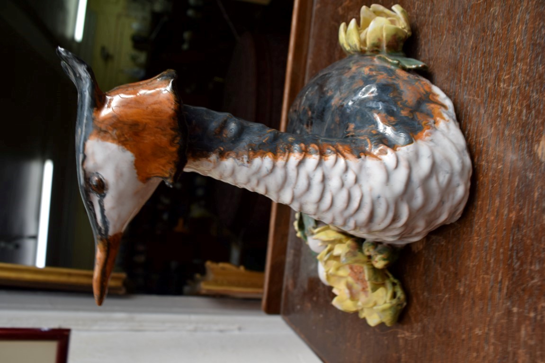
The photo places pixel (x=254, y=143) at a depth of 48.6 centimetres.
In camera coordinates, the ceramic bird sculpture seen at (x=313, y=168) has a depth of 48.6 centimetres.
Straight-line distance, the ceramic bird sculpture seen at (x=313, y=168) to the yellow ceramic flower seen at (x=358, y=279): 15.3 centimetres.
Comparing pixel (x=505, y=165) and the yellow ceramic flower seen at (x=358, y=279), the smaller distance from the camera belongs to pixel (x=505, y=165).
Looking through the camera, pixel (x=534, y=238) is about 46.9 centimetres away.
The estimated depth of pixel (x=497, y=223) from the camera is 49.7 centimetres.
